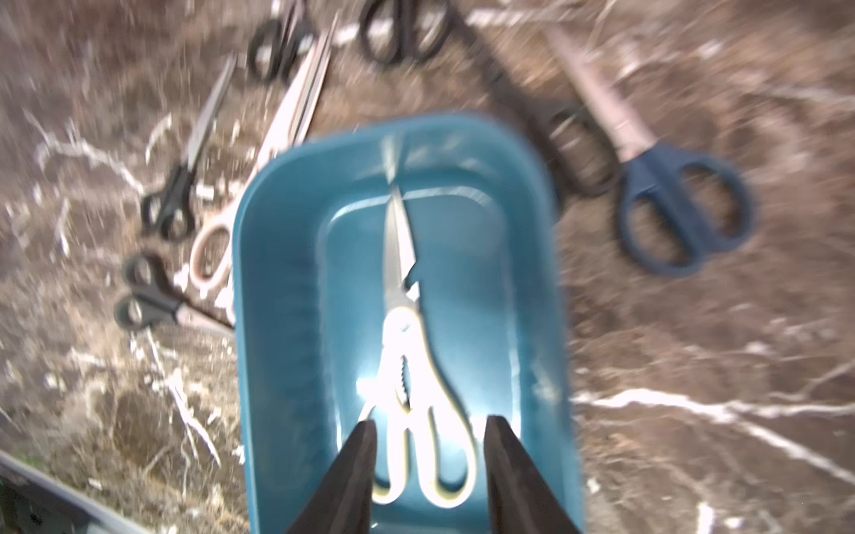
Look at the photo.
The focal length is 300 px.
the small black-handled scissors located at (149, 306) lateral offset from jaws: Left by 23 centimetres.
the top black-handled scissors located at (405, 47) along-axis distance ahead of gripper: 19 centimetres.
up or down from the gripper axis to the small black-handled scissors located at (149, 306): Down.
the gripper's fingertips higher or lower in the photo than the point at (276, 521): Higher.
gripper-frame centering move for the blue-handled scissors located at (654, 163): Right by 13 centimetres and up by 6 centimetres.
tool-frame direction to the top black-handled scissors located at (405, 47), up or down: Up.
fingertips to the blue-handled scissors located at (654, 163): 19 centimetres.
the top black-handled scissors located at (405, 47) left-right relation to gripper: Left.
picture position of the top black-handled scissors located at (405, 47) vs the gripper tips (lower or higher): Higher.
